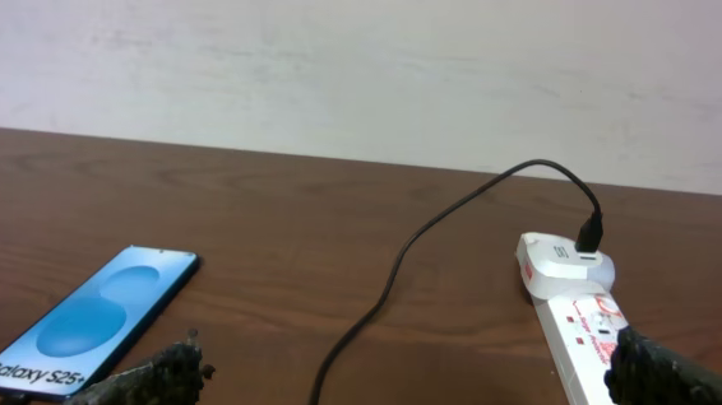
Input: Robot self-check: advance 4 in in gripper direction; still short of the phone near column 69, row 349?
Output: Yes.
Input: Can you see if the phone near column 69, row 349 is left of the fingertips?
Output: Yes.
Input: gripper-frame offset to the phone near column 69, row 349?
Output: Left by 8.8 in, down by 4.8 in and forward by 5.8 in.
